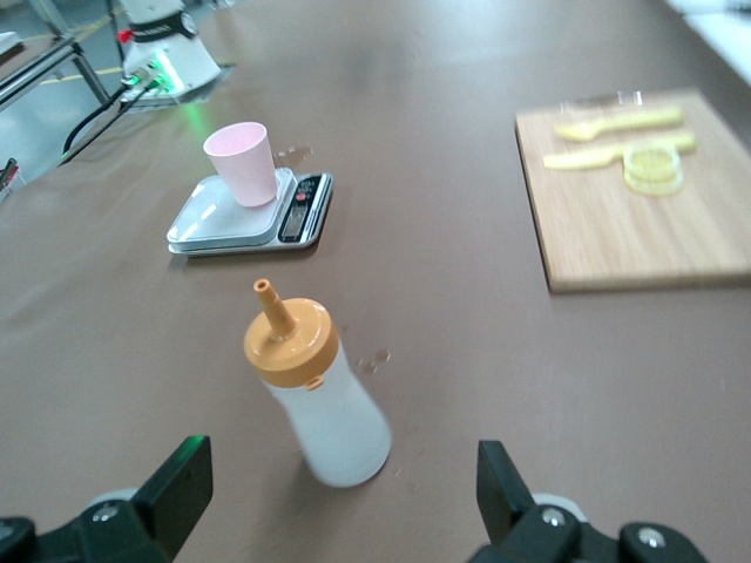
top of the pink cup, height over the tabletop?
121 mm

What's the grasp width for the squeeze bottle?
48 mm

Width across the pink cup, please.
68 mm

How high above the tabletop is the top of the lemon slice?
28 mm

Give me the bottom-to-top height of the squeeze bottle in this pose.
181 mm

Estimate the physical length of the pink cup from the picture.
101 mm

